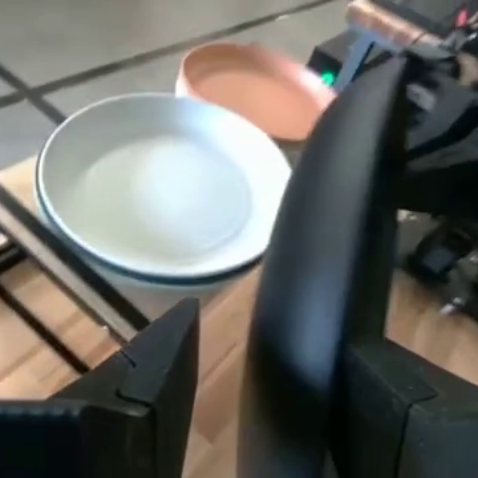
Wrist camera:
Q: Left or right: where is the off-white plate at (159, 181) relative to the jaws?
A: left
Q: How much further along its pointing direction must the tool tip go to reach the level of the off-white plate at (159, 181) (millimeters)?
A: 262 mm
